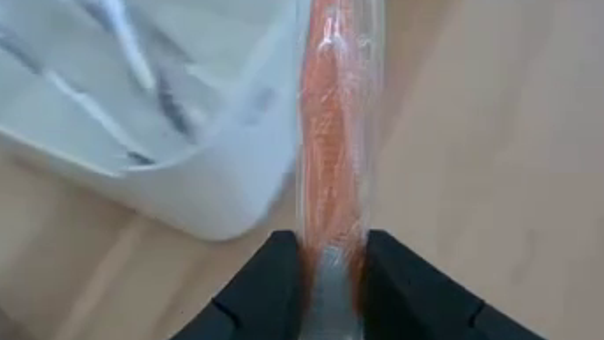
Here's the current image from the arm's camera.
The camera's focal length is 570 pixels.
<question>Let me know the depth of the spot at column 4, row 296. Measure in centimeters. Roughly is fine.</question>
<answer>27 cm</answer>
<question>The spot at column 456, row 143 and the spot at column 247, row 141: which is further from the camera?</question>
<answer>the spot at column 456, row 143</answer>
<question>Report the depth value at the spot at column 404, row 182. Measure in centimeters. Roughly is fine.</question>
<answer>26 cm</answer>
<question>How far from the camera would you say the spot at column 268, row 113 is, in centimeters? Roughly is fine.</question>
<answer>22 cm</answer>
